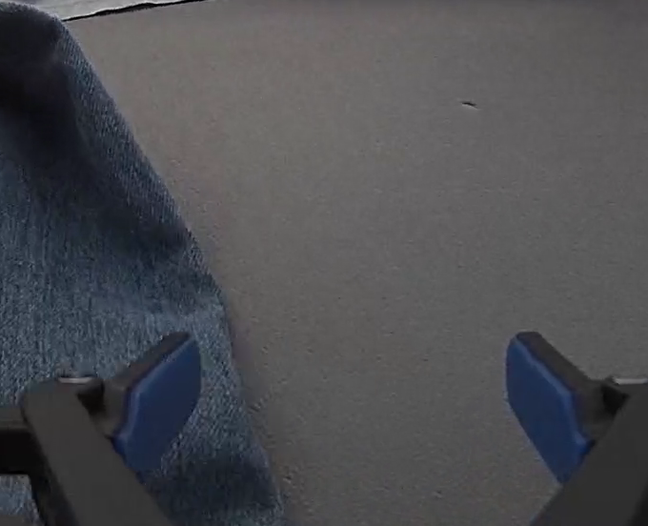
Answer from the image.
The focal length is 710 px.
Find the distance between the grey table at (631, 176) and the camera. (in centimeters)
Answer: 21.3 cm.
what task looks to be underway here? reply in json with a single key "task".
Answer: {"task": "possibly handling or picking up the blue denim-like fabric"}
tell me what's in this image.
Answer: a gripper with two blue-padded fingers is open over a plain grey surface, with some blue denim-like fabric on the left.
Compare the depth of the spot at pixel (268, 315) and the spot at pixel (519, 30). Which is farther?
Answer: I think the spot at pixel (519, 30).
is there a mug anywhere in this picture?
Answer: no, there's no mug in view.
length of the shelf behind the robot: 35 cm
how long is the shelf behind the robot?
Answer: the shelf behind the robot is 35 cm long.
